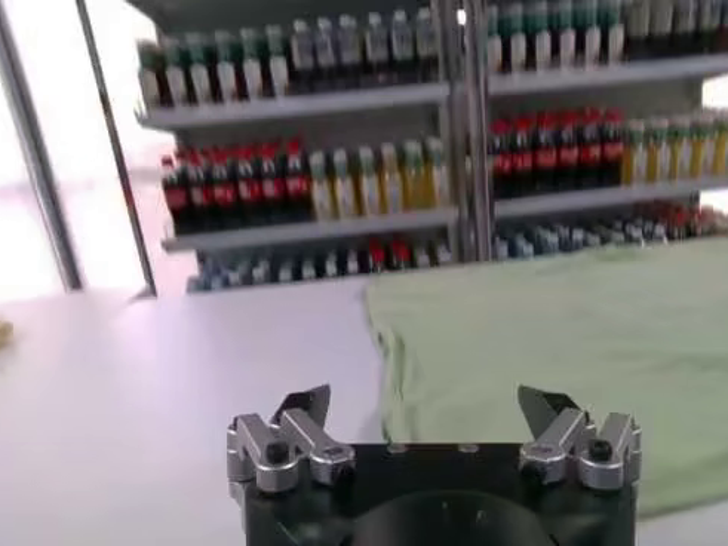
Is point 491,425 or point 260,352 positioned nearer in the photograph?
point 491,425

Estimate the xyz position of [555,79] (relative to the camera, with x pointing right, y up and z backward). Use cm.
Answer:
(38.9, 39.2, -97.3)

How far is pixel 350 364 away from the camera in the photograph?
1.236 ft

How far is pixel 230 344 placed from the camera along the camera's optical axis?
42.4 cm

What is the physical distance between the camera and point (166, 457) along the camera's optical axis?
11.84 inches

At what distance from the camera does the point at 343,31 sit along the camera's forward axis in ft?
3.122

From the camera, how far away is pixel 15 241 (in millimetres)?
2103

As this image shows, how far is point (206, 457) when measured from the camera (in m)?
0.298

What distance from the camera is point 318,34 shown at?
0.958 meters

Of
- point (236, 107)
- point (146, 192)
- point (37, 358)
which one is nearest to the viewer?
point (37, 358)

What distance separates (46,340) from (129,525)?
0.314 m

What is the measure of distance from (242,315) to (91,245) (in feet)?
6.378

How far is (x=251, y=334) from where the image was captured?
0.440 metres

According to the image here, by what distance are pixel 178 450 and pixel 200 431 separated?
0.72 inches

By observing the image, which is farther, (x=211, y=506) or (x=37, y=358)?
(x=37, y=358)

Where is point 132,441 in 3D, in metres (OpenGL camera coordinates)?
(-0.148, -0.108, -0.321)

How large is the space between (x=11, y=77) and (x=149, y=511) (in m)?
1.975

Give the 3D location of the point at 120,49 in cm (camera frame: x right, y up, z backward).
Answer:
(-77.2, 70.9, -160.7)

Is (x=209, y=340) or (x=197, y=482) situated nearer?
(x=197, y=482)

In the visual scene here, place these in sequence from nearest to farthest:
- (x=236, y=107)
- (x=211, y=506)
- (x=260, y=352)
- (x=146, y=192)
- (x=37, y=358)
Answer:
(x=211, y=506), (x=260, y=352), (x=37, y=358), (x=236, y=107), (x=146, y=192)

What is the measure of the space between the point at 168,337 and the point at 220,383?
11.5 cm

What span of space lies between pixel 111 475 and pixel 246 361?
12.5 centimetres

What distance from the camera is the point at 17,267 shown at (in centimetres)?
214.2
